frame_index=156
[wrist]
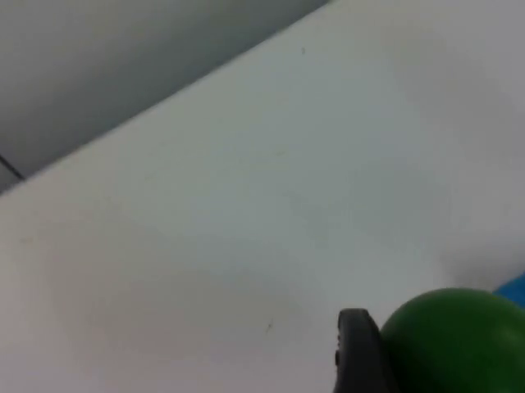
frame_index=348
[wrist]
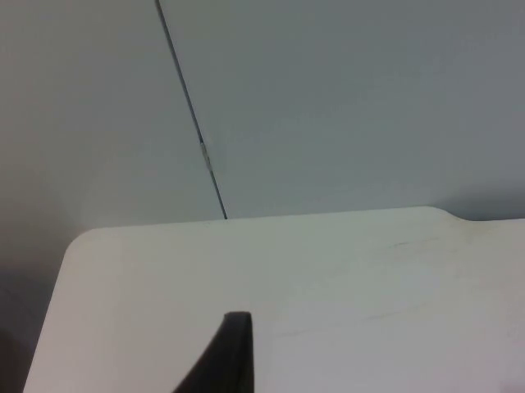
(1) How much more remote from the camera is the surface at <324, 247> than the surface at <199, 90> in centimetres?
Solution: Approx. 13.9 centimetres.
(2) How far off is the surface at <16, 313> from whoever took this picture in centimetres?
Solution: Approx. 89.3 centimetres.
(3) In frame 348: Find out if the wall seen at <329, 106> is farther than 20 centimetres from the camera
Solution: Yep.
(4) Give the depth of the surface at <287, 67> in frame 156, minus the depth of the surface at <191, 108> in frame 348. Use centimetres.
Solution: -21.1 centimetres.
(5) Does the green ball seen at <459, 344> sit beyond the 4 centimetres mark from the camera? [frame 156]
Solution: Yep.
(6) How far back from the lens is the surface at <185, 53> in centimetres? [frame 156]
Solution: Approx. 36.8 centimetres.
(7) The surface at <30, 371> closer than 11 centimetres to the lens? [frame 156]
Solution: Nope.
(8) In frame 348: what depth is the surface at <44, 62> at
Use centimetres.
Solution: Approx. 46.6 centimetres.
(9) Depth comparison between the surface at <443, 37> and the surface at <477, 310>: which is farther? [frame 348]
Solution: The surface at <477, 310>.
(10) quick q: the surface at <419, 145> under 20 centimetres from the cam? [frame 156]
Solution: Nope.
